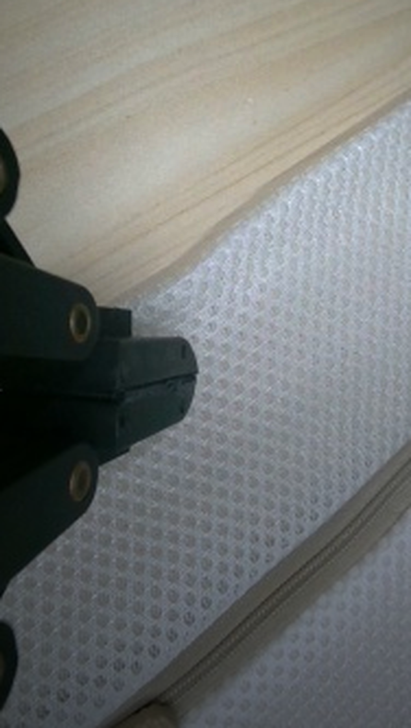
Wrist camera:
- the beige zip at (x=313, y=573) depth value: 128 millimetres
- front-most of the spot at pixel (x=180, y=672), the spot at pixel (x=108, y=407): The spot at pixel (x=108, y=407)
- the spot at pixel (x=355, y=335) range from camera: 129 millimetres
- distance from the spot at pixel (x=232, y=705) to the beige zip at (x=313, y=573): 37 millimetres
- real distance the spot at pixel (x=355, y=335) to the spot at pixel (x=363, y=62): 76 millimetres
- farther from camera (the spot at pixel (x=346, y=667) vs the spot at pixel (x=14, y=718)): The spot at pixel (x=346, y=667)
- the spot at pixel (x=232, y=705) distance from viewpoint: 123 millimetres
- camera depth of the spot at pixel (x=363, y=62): 128 millimetres
